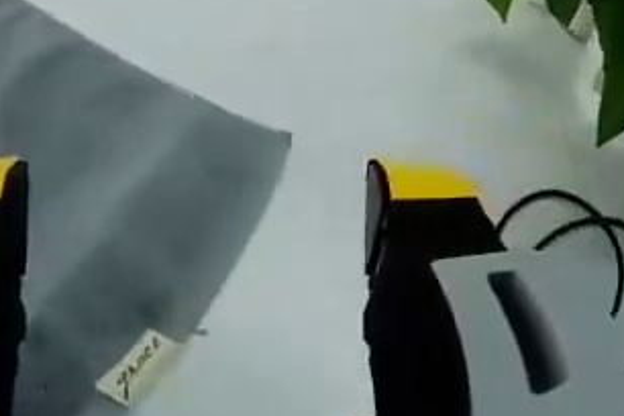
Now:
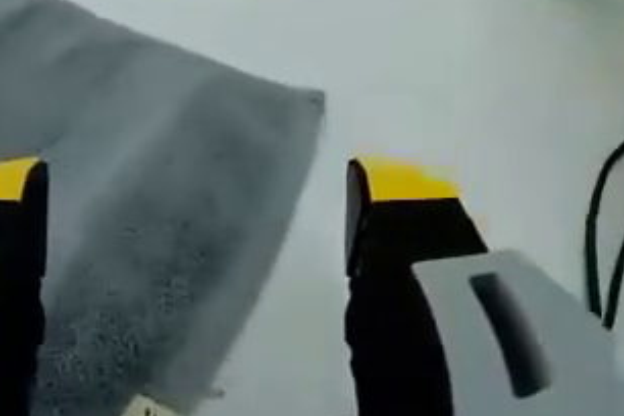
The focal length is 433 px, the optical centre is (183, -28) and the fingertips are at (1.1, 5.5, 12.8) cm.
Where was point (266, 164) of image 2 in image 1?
[242, 185]
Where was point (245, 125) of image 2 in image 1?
[230, 154]
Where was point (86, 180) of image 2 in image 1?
[104, 191]
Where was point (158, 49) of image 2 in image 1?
[166, 89]
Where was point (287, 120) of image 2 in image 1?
[262, 153]
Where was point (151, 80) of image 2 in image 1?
[159, 113]
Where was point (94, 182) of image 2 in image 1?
[111, 193]
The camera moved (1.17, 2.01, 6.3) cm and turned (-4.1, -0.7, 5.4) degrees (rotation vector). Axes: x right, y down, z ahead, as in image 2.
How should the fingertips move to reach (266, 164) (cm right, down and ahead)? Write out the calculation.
In image 1: (242, 185)
Lens distortion: too large to triangulate
Estimated depth ≈ 15.5 cm
Right of the camera ≈ 3.2 cm
Down from the camera ≈ 7.5 cm
From the fingertips = (right, down, depth) - fingertips = (3.2, 7.5, 15.5) - (1.1, 5.5, 12.8) = (2.1, 2.0, 2.7) cm
Between the fingers? no
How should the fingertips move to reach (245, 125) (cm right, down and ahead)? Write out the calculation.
In image 1: (230, 154)
Lens distortion: too large to triangulate
Estimated depth ≈ 17.3 cm
Right of the camera ≈ 2.6 cm
Down from the camera ≈ 6.4 cm
From the fingertips = (right, down, depth) - fingertips = (2.6, 6.4, 17.3) - (1.1, 5.5, 12.8) = (1.5, 0.9, 4.5) cm
Between the fingers? no
